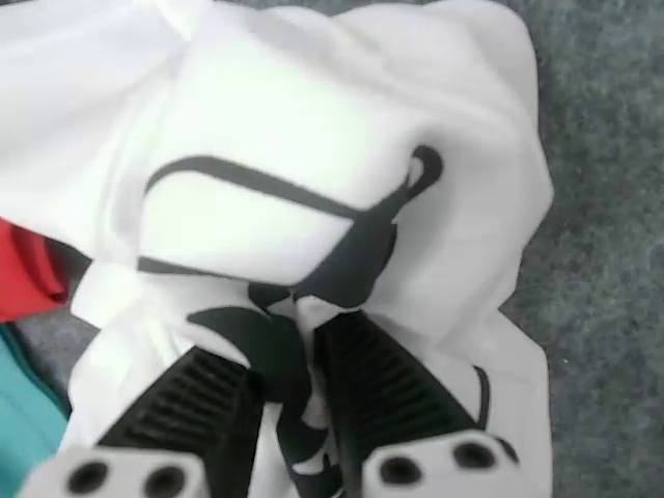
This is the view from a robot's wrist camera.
Of the spot at pixel (422, 467) and the spot at pixel (630, 397), the one in front from the camera's view is the spot at pixel (422, 467).
The picture puts the spot at pixel (255, 352) at a depth of 105 mm.
The distance from the camera to the spot at pixel (264, 158) is 84 mm.
Relative to the camera, the spot at pixel (367, 470) sits at a depth of 73 mm.
